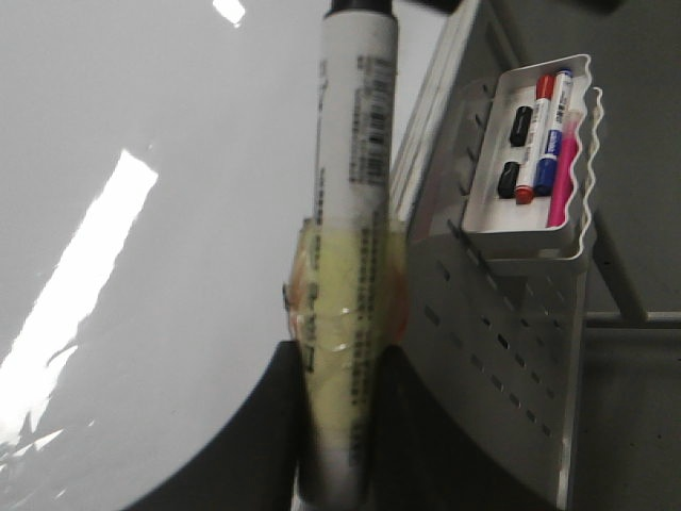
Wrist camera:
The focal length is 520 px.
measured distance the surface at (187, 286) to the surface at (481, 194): 30.7cm
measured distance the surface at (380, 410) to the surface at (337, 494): 1.8cm
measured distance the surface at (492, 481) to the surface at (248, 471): 3.1cm
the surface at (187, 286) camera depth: 25.3cm
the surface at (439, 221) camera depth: 41.8cm
